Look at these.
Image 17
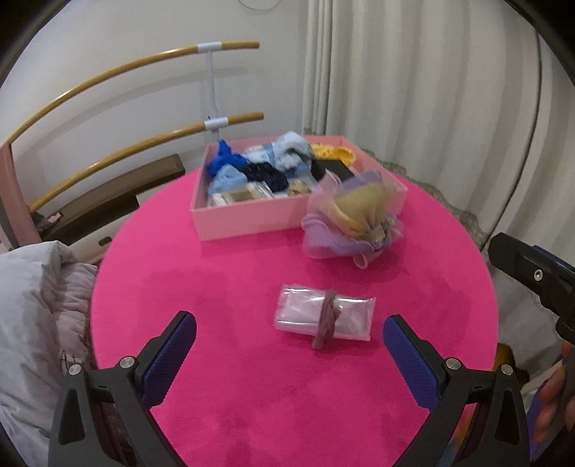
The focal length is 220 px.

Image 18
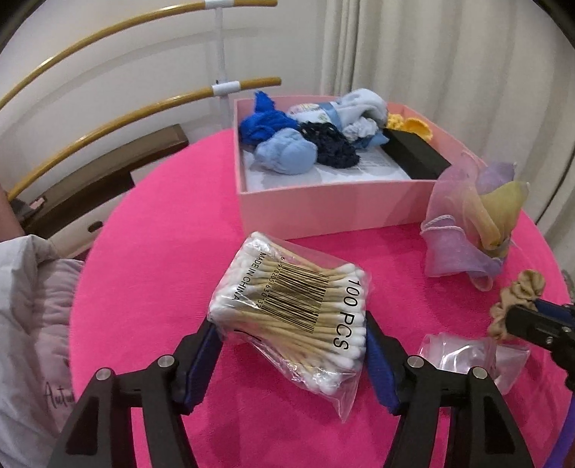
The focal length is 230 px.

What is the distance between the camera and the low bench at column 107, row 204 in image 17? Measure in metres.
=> 0.985 meters.
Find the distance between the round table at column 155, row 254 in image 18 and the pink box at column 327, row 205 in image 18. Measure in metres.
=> 0.161 meters.
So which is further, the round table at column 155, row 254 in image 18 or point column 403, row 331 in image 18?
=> The round table at column 155, row 254 in image 18.
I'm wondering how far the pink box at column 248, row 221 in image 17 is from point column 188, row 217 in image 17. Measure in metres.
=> 0.128 meters.
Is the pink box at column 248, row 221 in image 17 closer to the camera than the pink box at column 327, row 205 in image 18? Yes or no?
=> No.
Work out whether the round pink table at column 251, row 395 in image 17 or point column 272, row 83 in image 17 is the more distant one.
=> Point column 272, row 83 in image 17.
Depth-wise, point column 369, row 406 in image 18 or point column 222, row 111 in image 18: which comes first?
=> Point column 369, row 406 in image 18.
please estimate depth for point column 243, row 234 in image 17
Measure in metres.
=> 0.318 meters.
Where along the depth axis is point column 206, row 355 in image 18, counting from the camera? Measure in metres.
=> 0.084 meters.
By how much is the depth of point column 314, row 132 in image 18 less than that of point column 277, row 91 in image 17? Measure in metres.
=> 1.204 meters.
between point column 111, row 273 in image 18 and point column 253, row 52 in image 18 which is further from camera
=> Point column 253, row 52 in image 18.
